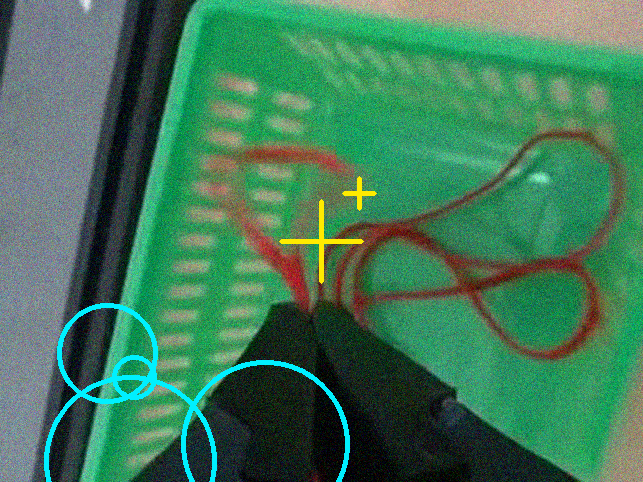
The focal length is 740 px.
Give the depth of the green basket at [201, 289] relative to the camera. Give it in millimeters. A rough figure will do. about 194 mm
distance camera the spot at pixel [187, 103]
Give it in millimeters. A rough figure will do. about 171 mm
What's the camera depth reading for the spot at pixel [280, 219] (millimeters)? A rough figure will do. about 211 mm
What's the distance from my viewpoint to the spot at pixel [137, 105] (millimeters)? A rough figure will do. about 223 mm
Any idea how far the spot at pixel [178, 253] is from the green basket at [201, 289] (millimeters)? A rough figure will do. about 15 mm
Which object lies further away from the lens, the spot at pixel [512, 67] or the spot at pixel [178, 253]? the spot at pixel [178, 253]
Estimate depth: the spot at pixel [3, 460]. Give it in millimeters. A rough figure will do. about 1465 mm
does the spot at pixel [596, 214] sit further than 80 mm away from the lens yes
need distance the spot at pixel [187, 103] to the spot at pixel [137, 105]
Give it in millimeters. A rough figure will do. about 59 mm
